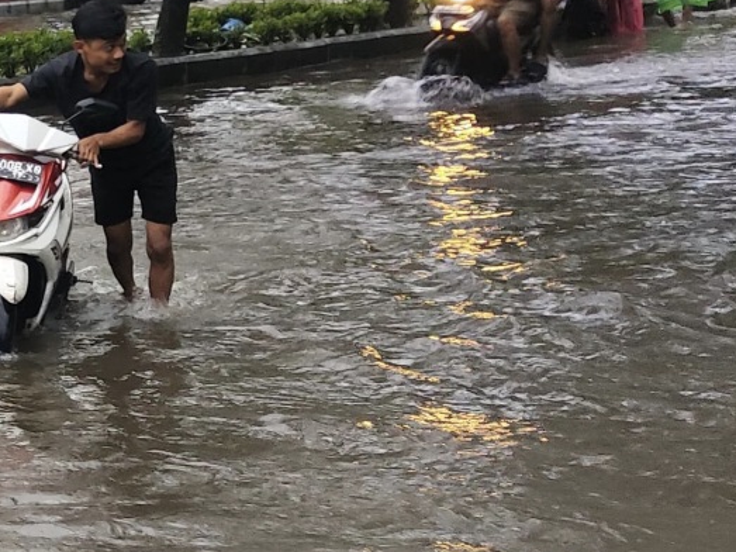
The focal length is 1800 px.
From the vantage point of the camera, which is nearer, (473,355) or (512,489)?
(512,489)

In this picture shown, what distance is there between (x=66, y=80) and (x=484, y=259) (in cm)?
247

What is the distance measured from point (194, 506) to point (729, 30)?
15.5 m

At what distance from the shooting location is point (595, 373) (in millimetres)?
6705

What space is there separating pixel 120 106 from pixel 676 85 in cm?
880

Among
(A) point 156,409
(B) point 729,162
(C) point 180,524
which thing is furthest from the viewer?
(B) point 729,162

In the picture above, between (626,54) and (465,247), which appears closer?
(465,247)

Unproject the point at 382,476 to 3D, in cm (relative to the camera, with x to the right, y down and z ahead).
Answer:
(4, 61, 556)

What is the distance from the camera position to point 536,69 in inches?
587

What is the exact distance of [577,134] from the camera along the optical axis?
12.5m

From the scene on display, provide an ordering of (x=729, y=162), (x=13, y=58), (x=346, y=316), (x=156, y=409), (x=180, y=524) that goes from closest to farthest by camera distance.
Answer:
(x=180, y=524) < (x=156, y=409) < (x=346, y=316) < (x=729, y=162) < (x=13, y=58)

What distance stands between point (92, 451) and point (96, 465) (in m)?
0.16

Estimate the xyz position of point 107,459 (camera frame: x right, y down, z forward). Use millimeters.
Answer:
(-839, 591, 5802)

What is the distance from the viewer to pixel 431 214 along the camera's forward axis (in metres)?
9.79

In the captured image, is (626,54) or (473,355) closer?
(473,355)

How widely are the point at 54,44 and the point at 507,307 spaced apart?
8.83m

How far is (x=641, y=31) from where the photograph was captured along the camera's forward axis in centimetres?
1908

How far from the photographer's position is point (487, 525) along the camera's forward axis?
512 cm

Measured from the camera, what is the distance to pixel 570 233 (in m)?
9.24

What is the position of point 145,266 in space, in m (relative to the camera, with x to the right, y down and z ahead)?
(-1.08, -0.04, 8.76)

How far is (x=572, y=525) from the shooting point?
511 cm

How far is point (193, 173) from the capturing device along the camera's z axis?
37.3ft

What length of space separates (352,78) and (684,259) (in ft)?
28.0
